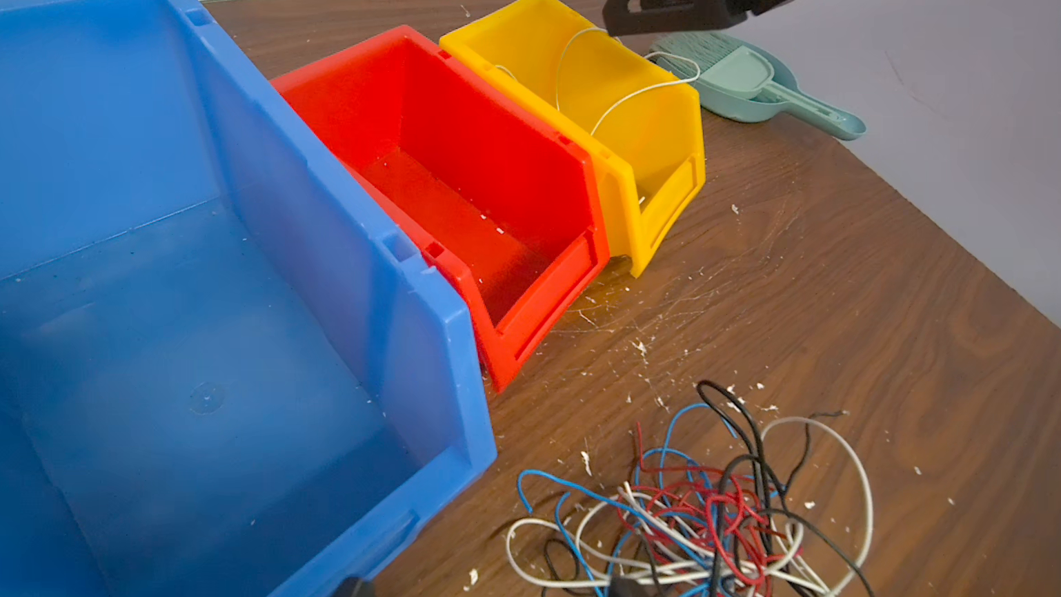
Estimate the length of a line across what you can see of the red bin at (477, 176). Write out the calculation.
True span ≈ 18.7 cm
Edge pixels: (371, 38), (568, 306)
Span in the image = √((568 − 371)² + (306 − 38)²) = 333 px
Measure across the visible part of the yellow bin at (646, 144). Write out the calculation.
True span ≈ 18.5 cm
Edge pixels: (514, 2), (683, 209)
Span in the image = √((683 − 514)² + (209 − 2)²) = 267 px
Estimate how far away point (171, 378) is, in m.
0.230
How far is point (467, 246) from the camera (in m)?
0.313
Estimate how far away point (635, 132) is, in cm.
36.1
